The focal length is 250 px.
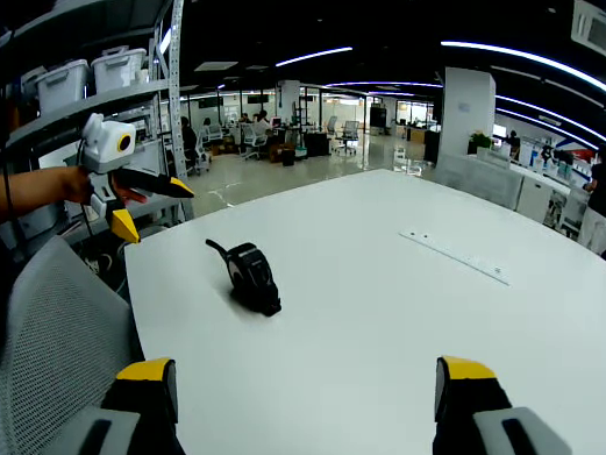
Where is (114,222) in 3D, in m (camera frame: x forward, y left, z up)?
(0.259, 0.253, 0.012)

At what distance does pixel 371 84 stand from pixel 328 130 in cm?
175.6

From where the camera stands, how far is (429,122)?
504.0 centimetres

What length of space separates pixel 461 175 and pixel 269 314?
107.0 centimetres

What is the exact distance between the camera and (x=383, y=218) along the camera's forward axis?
649 mm

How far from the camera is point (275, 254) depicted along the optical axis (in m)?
0.494

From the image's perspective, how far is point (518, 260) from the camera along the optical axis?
0.438 meters

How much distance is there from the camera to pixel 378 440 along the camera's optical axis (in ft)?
0.554

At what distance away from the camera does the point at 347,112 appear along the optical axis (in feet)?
18.377

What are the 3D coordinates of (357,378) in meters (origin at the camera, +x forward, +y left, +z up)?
(0.243, -0.064, -0.176)

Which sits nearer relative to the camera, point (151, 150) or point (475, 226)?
point (475, 226)

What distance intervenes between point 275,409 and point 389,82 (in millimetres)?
6589

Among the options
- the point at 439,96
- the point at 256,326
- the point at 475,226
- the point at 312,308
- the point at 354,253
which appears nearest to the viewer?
the point at 256,326

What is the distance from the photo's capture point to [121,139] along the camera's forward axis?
251 mm

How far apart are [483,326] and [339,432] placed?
0.903 feet

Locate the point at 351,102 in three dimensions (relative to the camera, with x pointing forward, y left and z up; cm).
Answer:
(555.7, -120.4, 315.6)

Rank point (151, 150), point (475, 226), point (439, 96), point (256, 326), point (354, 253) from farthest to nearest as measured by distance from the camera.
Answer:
point (439, 96) → point (151, 150) → point (475, 226) → point (354, 253) → point (256, 326)

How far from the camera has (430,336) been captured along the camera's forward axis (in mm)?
287

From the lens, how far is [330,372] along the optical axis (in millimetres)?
253

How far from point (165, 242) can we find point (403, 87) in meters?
6.530

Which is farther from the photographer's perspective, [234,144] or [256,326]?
[234,144]

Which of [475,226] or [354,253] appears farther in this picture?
[475,226]

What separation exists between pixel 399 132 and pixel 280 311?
627.0 cm
